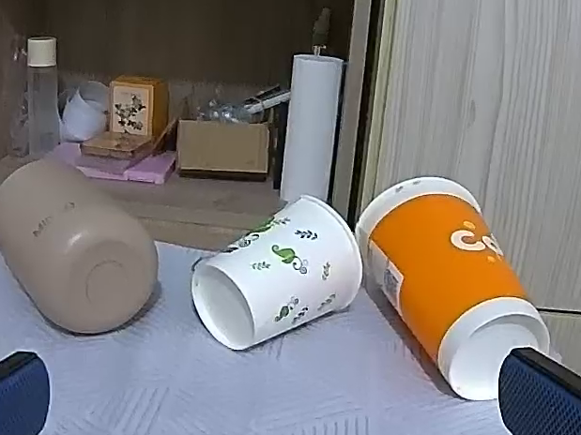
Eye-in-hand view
To bring the taupe cup @ (79, 253) to the orange cup @ (428, 245), should the robot move it toward the left or the right side of the image?
Right
Express, in the camera's frame, the shift needed to bring the white leaf-print paper cup @ (298, 270) to the location of the orange cup @ (428, 245): left/right, up/down, forward/back. Measure in mm. Roughly is fine.
76 millimetres right, 13 millimetres up and 14 millimetres forward
Does the white leaf-print paper cup @ (298, 270) have a width above 37 millimetres?
Yes
